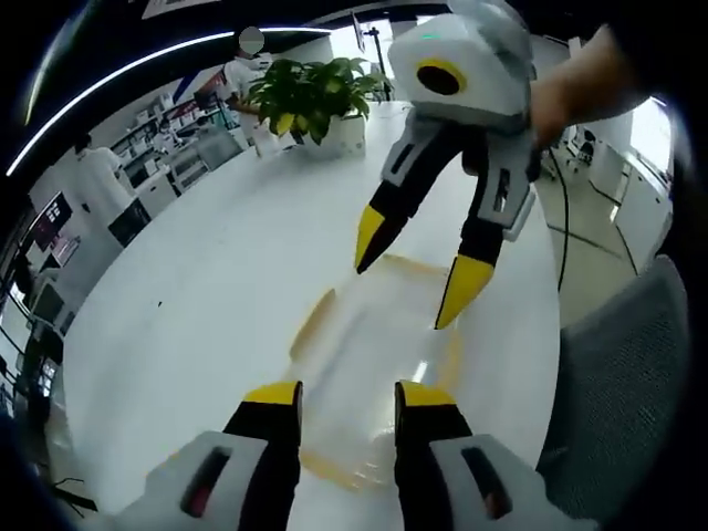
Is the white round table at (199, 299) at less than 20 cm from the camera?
no

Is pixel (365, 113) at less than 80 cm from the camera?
yes

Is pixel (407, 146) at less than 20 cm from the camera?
yes

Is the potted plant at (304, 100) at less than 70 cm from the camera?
yes

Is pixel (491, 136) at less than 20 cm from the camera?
yes

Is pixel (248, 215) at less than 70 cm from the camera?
yes

